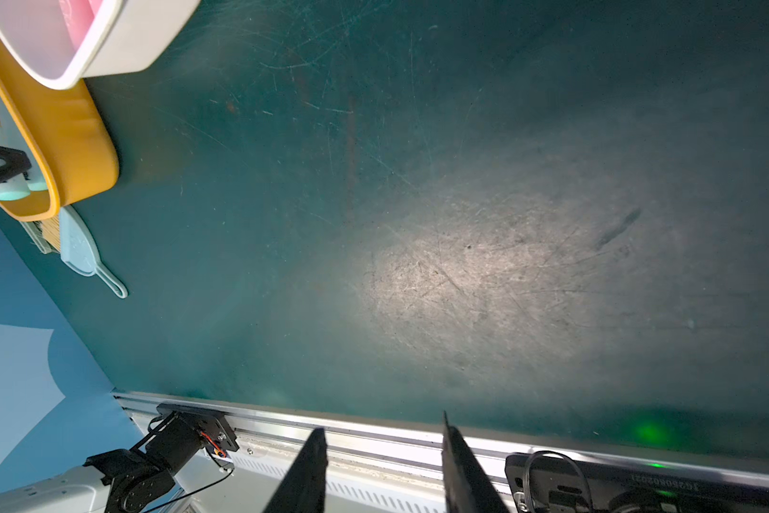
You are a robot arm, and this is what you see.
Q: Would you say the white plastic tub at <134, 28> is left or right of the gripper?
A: Confirmed: left.
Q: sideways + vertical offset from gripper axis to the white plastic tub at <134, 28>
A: It's 145 millimetres to the left and 123 millimetres up in the gripper's frame.
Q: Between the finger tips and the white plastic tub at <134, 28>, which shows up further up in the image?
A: In the image, the white plastic tub at <134, 28> appears further up.
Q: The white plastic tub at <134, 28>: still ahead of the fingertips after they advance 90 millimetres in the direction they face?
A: yes
